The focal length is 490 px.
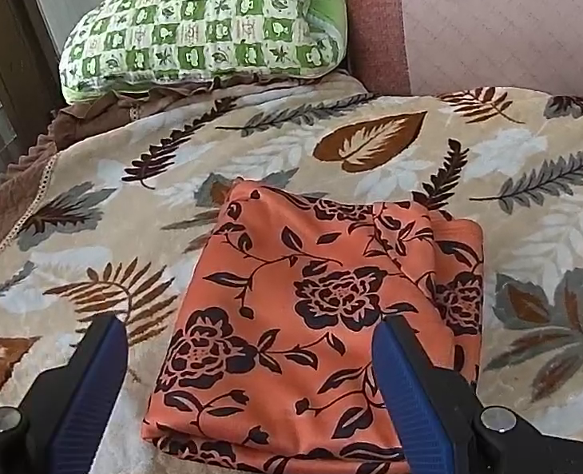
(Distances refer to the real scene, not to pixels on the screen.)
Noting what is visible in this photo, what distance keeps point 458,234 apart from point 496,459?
1.204 ft

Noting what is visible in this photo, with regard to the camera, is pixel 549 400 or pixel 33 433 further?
pixel 549 400

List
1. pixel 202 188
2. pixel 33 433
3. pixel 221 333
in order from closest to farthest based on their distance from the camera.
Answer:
pixel 33 433
pixel 221 333
pixel 202 188

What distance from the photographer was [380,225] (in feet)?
1.456

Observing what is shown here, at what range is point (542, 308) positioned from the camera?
0.400 meters

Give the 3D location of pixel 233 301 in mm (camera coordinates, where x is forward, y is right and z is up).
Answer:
(374, -44, -50)

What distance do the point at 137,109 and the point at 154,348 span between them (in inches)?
17.02

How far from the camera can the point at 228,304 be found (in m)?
0.371

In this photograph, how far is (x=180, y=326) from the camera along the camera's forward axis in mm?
360

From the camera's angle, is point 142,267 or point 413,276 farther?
point 142,267

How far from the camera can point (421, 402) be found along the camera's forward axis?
0.093m

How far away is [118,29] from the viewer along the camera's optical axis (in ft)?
2.423

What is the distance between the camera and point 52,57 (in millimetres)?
1163

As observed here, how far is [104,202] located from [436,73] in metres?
0.526

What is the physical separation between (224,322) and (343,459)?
0.435ft

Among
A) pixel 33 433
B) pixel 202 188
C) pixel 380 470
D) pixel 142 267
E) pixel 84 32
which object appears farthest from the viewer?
pixel 84 32

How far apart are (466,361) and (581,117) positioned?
1.496 feet

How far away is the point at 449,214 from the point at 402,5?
1.275 ft

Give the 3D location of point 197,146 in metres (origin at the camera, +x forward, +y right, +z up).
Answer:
(0.666, -0.130, 0.125)

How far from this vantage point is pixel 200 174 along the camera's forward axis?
0.621 metres

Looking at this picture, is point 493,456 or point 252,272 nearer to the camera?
point 493,456

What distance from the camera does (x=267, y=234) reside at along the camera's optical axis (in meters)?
0.450

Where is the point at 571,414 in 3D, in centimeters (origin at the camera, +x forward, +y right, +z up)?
(31.3, 21.4, -13.8)
